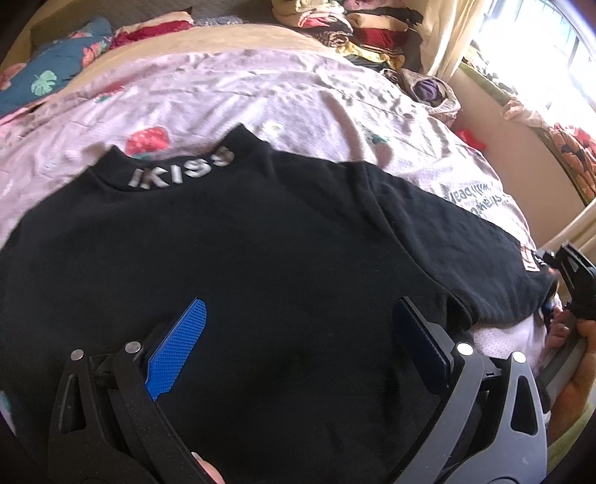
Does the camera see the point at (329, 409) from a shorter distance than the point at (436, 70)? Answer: yes
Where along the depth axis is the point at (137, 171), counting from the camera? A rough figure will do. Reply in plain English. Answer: The estimated depth of the point at (137, 171) from the camera is 15 centimetres.
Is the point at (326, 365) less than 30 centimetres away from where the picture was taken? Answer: yes
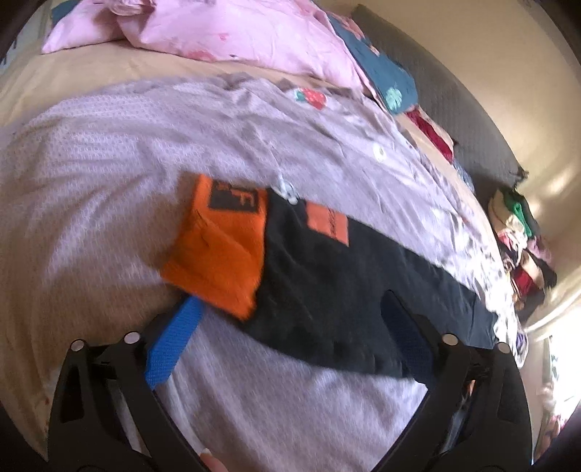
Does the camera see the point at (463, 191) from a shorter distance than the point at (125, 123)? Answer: no
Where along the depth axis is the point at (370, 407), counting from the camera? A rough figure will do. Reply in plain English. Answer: The estimated depth of the point at (370, 407) from the camera is 10 centimetres.
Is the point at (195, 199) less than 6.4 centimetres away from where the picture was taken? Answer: no
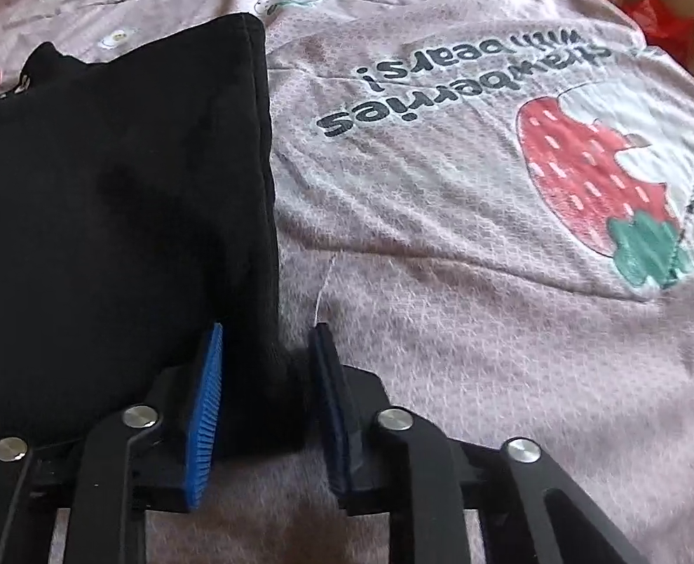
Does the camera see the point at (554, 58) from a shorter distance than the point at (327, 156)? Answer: no
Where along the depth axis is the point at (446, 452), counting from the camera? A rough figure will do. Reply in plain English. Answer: The estimated depth of the point at (446, 452) from the camera is 7 centimetres.
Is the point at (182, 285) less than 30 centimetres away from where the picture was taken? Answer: yes
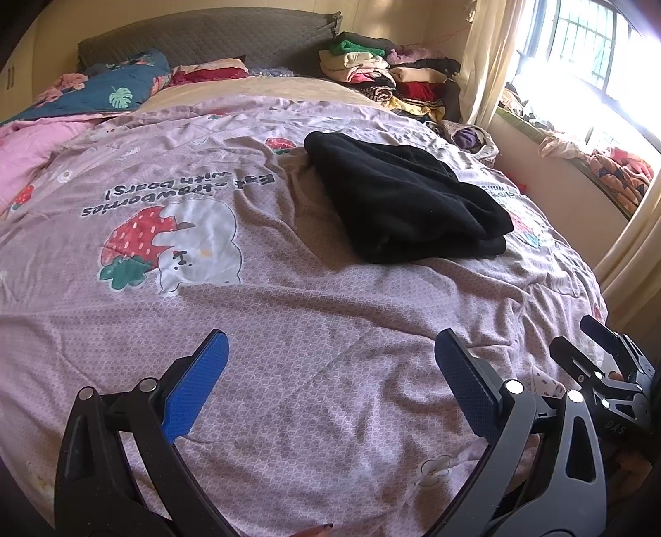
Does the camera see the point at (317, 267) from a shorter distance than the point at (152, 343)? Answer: no
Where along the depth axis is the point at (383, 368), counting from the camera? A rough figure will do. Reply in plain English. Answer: The estimated depth of the point at (383, 368) from the camera is 16 centimetres.
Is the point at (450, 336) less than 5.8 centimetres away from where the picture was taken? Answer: no
